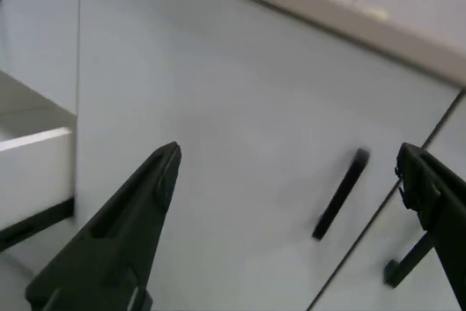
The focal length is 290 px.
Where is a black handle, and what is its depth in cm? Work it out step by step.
Location: (338, 207)
Opposite edges: (316, 238), (366, 149)
Size in pixels = sqrt((366 - 316)^2 + (238 - 149)^2) = 102 px
True size ≈ 10.1 cm
Distance = focal length * true size / size in pixels = 290 * 10.1 / 102 = 28.7 cm
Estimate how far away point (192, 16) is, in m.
0.272
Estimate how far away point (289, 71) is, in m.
0.257
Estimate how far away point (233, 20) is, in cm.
25.8
